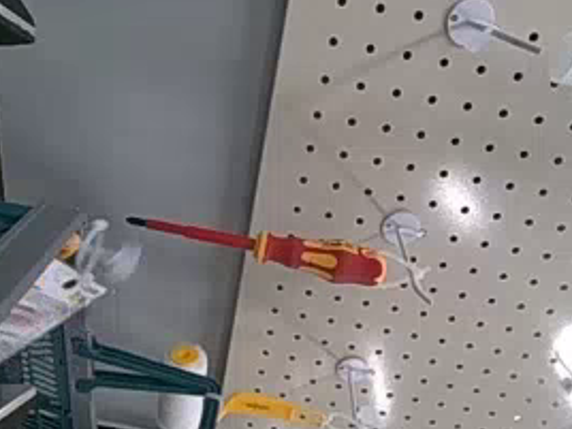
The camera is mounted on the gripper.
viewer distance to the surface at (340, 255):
351 mm
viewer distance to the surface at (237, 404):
437 mm
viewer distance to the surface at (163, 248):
486 mm
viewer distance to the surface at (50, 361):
372 mm
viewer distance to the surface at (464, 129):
386 mm
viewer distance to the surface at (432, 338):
480 mm
